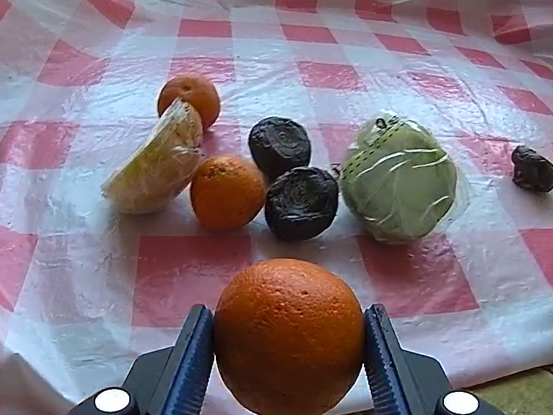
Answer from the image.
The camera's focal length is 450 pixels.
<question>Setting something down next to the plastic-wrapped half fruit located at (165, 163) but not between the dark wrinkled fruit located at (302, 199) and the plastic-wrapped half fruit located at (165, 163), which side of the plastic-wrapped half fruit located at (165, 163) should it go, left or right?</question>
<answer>Left.</answer>
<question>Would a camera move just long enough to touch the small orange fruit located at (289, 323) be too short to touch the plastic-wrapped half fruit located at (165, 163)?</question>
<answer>Yes.</answer>
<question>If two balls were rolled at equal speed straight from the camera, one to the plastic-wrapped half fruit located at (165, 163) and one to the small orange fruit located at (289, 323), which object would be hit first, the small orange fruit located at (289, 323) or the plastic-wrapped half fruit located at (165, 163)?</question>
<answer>The small orange fruit.</answer>
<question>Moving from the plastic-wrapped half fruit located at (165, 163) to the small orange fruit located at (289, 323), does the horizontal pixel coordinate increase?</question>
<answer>Yes.</answer>
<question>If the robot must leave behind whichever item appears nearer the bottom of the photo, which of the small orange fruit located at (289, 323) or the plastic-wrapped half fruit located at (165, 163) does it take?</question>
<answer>The plastic-wrapped half fruit.</answer>
